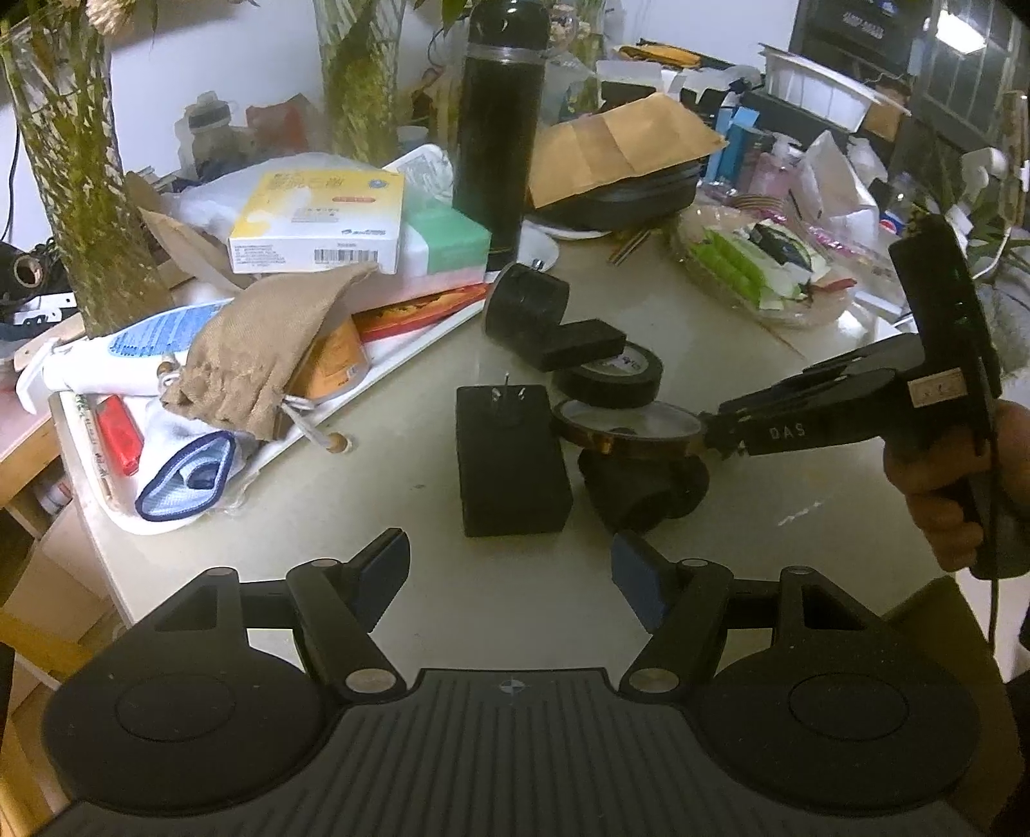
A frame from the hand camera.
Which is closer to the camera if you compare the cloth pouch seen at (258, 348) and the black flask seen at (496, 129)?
the cloth pouch
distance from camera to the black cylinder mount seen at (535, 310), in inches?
about 11.9 inches
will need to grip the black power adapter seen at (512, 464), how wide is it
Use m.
about 0.054 metres
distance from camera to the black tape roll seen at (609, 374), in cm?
about 29.0 centimetres
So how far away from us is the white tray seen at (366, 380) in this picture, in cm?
about 28.0 centimetres
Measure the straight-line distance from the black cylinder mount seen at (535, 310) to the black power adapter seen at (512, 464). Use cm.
about 11.5 centimetres
